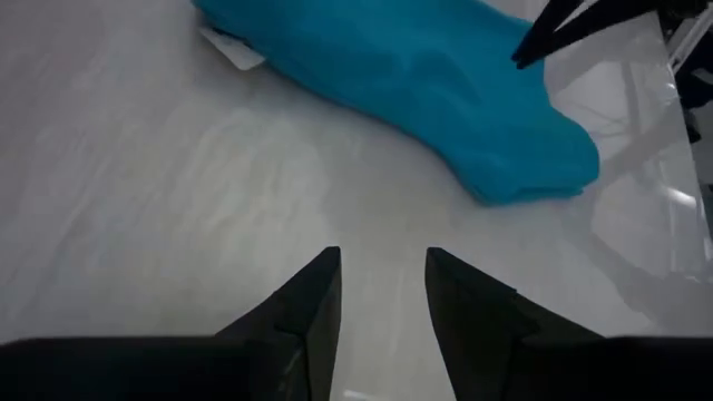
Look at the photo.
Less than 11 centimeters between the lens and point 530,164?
no

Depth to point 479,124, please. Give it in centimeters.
The depth is 24.5 centimeters.

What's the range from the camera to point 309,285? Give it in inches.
Approximately 3.2 inches.

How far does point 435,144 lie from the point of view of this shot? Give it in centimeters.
24.3 centimeters.

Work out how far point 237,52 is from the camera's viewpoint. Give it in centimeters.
It's about 20.3 centimeters away.

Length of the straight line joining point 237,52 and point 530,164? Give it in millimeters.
They're about 205 millimeters apart.

